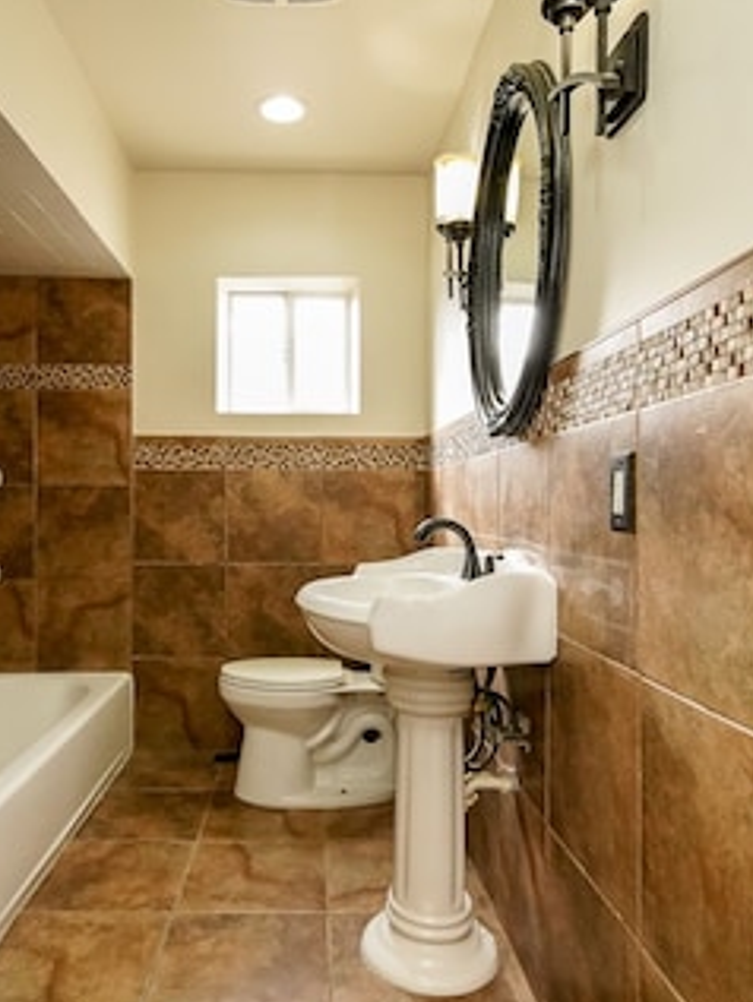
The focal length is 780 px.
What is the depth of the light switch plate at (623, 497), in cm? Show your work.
Edges: (622, 453), (622, 533)
Physical size ~ 11.7 cm
Size in the image = 533 - 453 = 80 px
Depth = focal length * physical size / size in the image = 780 * 11.7 / 80 = 114.1 cm
